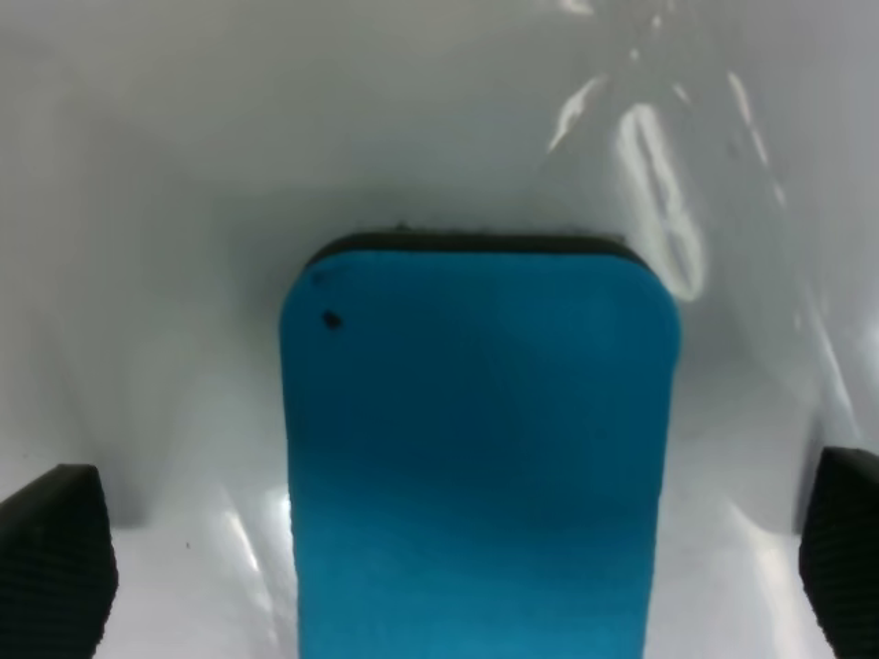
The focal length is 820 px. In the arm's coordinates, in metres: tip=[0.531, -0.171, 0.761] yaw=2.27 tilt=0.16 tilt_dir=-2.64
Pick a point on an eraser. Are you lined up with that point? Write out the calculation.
Eraser: pixel (474, 455)
Where the gripper would land: (468, 547)
Offset right in the picture ~ 0.000 m
Offset up in the picture ~ 0.018 m
Picture right, in the arm's axes = (cos(yaw), sin(yaw)) = (cos(2.27), sin(2.27)) = (-0.644, 0.765)
Picture up, in the arm's axes = (-sin(yaw), cos(yaw)) = (-0.765, -0.644)
Move = offset right * picture right + offset up * picture up = 0.000 * (-0.644, 0.765) + 0.018 * (-0.765, -0.644) = (-0.014, -0.012) m
Goal = tip + move = (0.531, -0.171) + (-0.014, -0.012) = (0.517, -0.183) m
Length of the move = sqrt((-0.014)**2 + (-0.012)**2) = 0.018 m
Lined up (within 0.02 m)? 0.018 < 0.02, so yes
